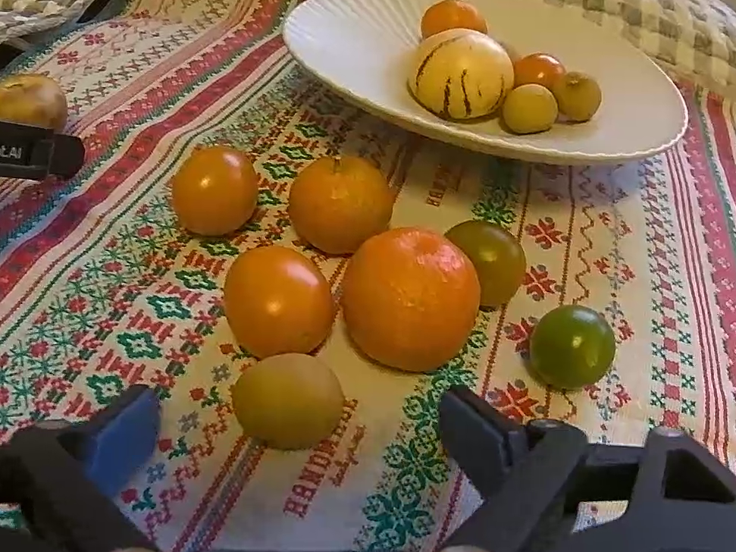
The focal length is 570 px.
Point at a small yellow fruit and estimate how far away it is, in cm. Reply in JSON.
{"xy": [289, 399], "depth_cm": 14.3}
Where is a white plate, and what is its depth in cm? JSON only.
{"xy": [346, 48], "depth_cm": 28.6}
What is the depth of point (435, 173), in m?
0.245
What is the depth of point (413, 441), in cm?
15.4
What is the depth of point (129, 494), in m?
0.140
